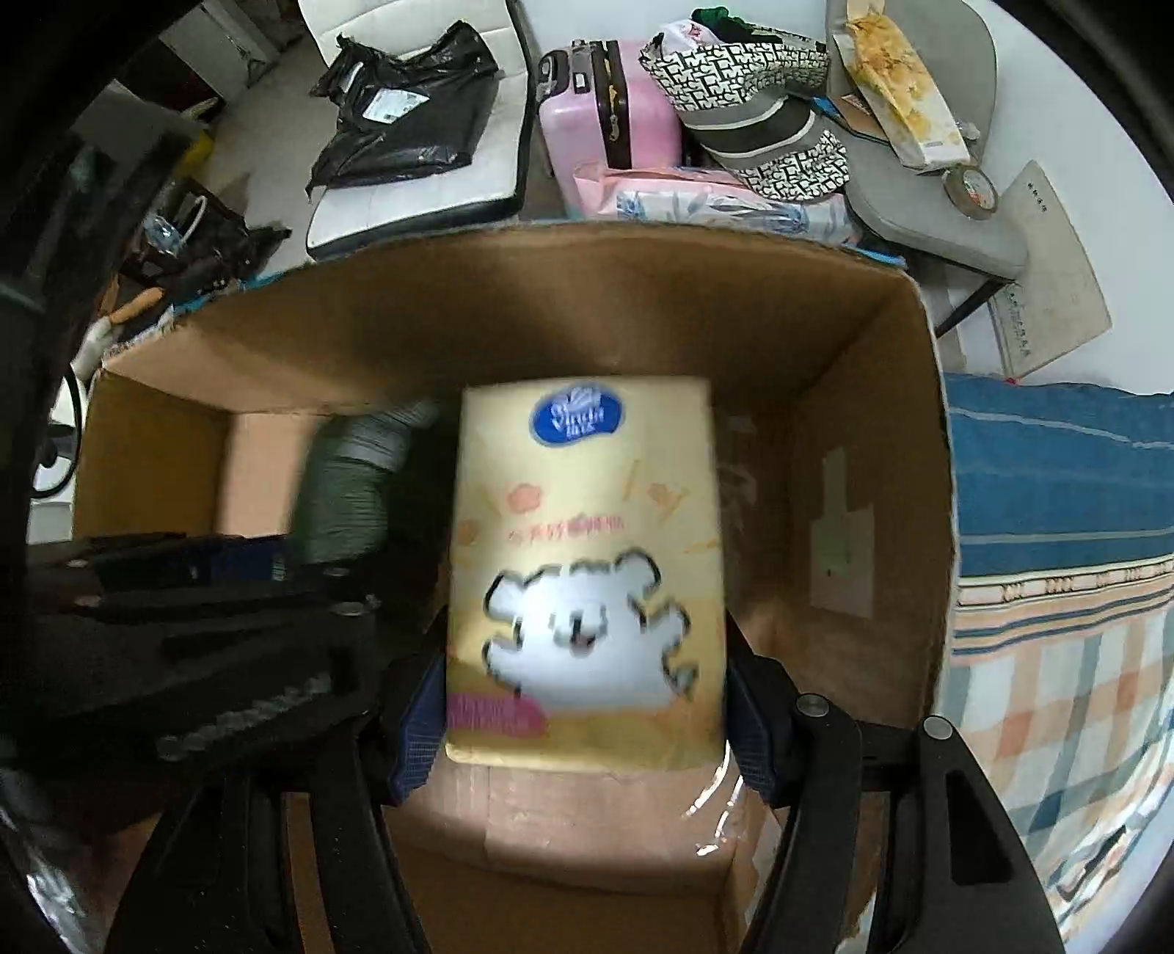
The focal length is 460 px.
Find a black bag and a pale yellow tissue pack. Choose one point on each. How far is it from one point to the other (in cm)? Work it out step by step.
Black bag: pixel (413, 117), depth ≈ 54.5 cm
Pale yellow tissue pack: pixel (585, 607), depth ≈ 8.6 cm
Offset across the image ≈ 71.2 cm
Depth offset = 54.5 - 8.6 = 45.9 cm
Straight-line distance = √(offset across the image² + depth offset²) = √(71.2² + 45.9²) = 84.7 cm
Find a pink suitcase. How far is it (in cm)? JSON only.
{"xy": [601, 111], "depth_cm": 50.9}
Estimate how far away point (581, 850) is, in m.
0.158
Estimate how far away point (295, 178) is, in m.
1.181
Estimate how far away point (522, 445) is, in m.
0.093
